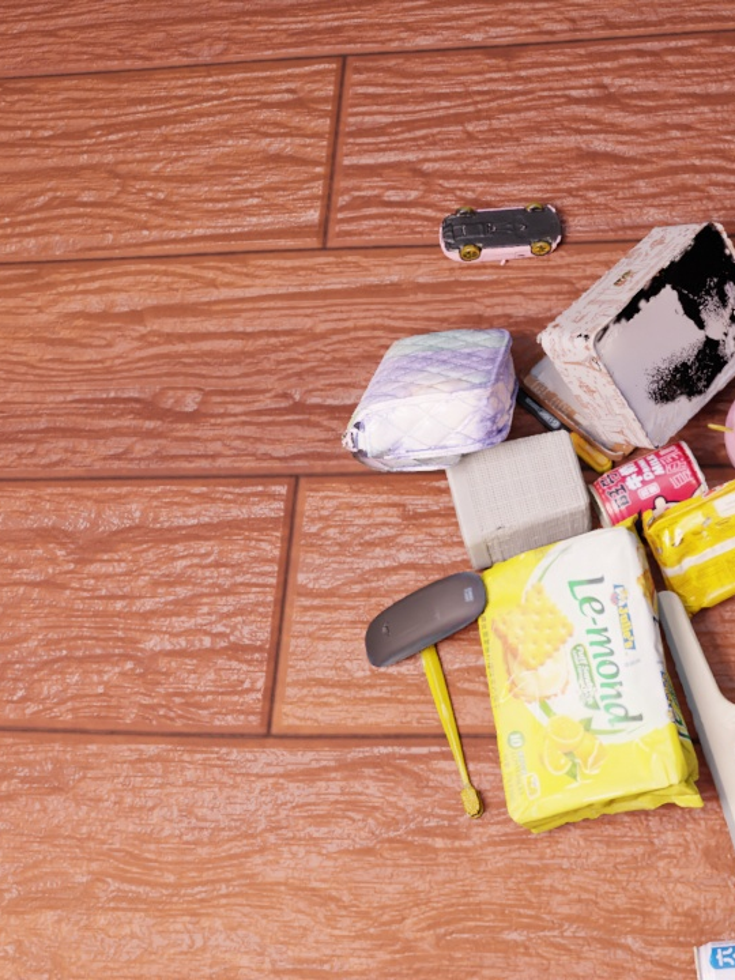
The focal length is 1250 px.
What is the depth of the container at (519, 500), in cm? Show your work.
Edge pixels: (456, 517), (583, 475)
Real size parallel to the image plane ≈ 11.9 cm
Apparent size = sqrt((583 - 456)^2 + (517 - 475)^2) = 134 px
Distance from the camera = focal length * real size / apparent size = 1250 * 11.9 / 134 = 111.0 cm
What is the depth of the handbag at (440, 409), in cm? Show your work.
Edge pixels: (355, 407), (514, 406)
Real size parallel to the image plane ≈ 14.1 cm
Apparent size = sqrt((514 - 355)^2 + (407 - 406)^2) = 159 px
Distance from the camera = focal length * real size / apparent size = 1250 * 14.1 / 159 = 110.8 cm
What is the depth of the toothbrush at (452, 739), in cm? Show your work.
Edge pixels: (426, 648), (476, 817)
Real size parallel to the image plane ≈ 15.3 cm
Apparent size = sqrt((476 - 426)^2 + (817 - 648)^2) = 176 px
Distance from the camera = focal length * real size / apparent size = 1250 * 15.3 / 176 = 108.7 cm
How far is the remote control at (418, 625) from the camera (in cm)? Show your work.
Edge pixels: (365, 648), (485, 588)
Real size parallel to the image plane ≈ 11.7 cm
Apparent size = sqrt((485 - 365)^2 + (648 - 588)^2) = 134 px
Distance from the camera = focal length * real size / apparent size = 1250 * 11.7 / 134 = 109.1 cm
